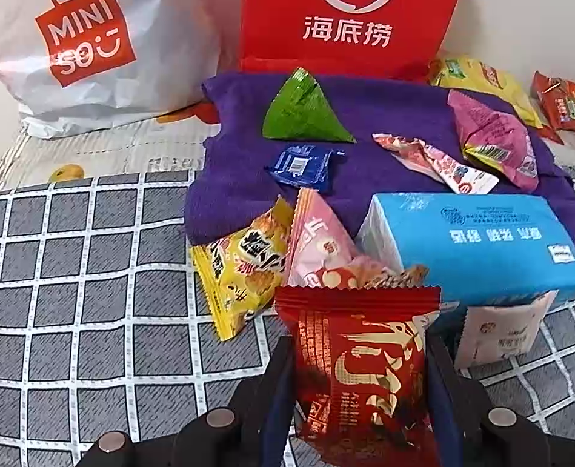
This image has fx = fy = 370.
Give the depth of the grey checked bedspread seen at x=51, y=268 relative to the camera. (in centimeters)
Around 24.3 cm.
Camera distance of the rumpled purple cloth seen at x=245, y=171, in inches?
Around 10.4 in.
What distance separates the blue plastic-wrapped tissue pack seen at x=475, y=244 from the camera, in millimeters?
Around 210 mm.
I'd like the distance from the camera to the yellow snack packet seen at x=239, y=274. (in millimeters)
Around 217 mm.
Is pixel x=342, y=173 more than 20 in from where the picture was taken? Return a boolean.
False
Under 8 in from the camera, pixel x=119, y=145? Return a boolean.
False
